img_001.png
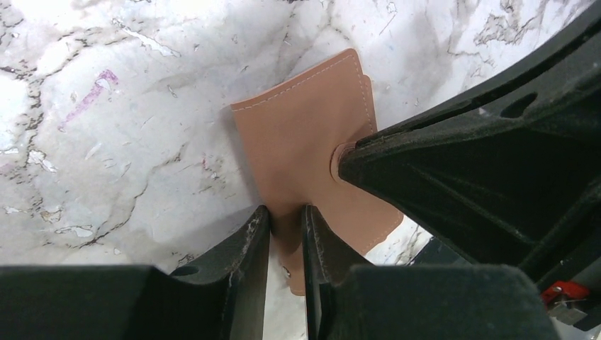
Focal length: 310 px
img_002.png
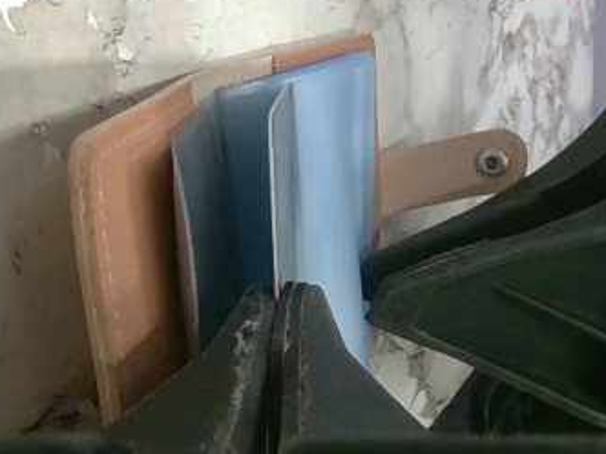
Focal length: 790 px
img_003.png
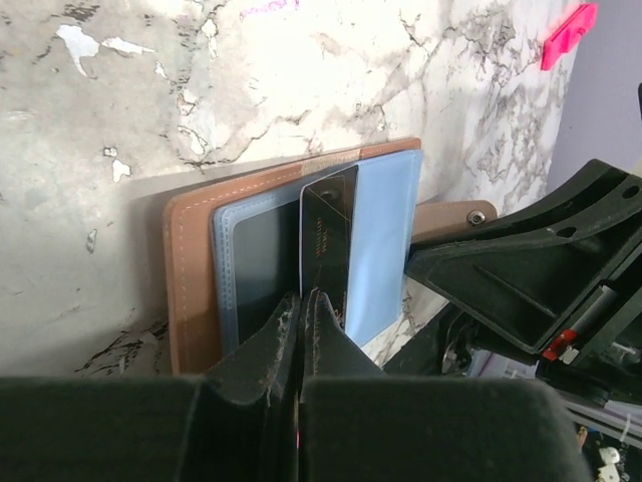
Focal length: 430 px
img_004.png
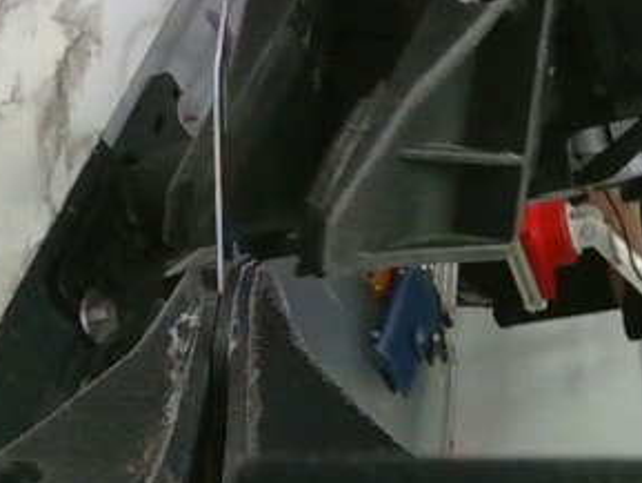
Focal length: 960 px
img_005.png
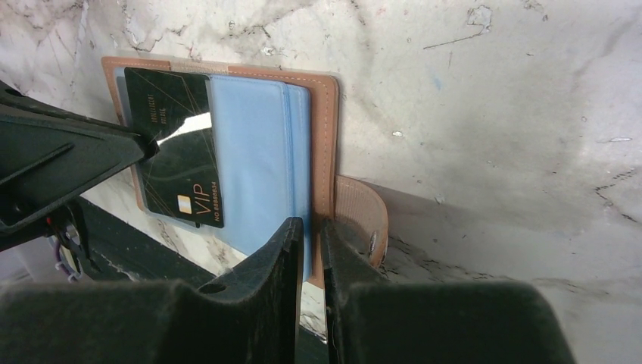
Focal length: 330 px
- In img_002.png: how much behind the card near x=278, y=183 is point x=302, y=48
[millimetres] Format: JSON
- {"result_mm": 42}
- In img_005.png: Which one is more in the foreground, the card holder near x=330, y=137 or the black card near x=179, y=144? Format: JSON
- {"result": "card holder"}
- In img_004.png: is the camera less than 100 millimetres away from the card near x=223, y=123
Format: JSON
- {"result": false}
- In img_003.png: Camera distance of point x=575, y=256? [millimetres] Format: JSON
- {"result_mm": 216}
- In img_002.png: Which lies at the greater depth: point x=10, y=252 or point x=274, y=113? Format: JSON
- {"result": "point x=274, y=113"}
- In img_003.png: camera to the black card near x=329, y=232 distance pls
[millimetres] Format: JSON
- {"result_mm": 163}
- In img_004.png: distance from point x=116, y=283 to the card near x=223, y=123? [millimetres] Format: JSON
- {"result_mm": 340}
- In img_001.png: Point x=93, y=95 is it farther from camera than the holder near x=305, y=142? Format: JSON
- {"result": false}
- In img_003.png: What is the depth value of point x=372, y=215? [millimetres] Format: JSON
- {"result_mm": 194}
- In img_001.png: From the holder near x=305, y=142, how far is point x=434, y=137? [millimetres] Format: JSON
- {"result_mm": 56}
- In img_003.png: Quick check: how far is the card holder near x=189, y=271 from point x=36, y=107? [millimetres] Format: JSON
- {"result_mm": 52}
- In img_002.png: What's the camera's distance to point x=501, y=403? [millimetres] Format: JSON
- {"result_mm": 410}
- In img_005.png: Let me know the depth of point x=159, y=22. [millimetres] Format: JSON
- {"result_mm": 172}
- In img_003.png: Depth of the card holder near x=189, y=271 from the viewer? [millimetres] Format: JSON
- {"result_mm": 120}
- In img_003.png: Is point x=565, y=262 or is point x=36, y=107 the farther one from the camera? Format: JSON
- {"result": "point x=565, y=262"}
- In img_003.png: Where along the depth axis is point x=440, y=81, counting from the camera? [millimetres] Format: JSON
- {"result_mm": 239}
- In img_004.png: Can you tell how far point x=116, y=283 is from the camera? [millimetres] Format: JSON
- {"result_mm": 525}
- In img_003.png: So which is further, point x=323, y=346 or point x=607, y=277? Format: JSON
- {"result": "point x=607, y=277"}
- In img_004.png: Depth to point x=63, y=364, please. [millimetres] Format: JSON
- {"result_mm": 484}
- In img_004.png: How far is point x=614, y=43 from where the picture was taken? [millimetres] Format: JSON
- {"result_mm": 301}
